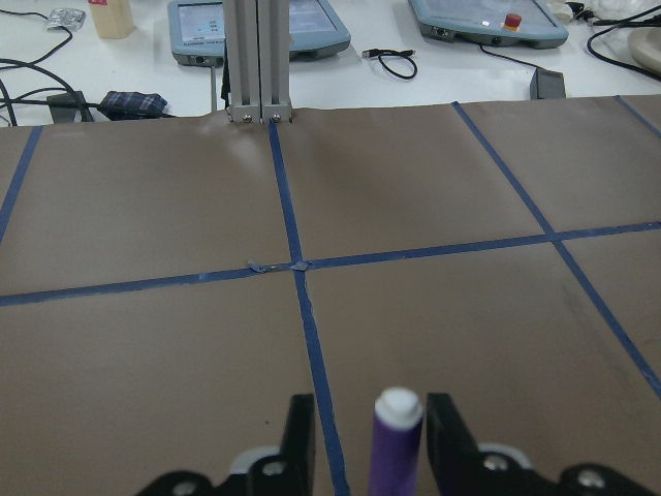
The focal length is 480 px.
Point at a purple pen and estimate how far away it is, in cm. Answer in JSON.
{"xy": [398, 408], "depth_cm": 15.8}
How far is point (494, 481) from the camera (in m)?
0.10
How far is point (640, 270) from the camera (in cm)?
43.1
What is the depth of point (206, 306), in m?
0.37
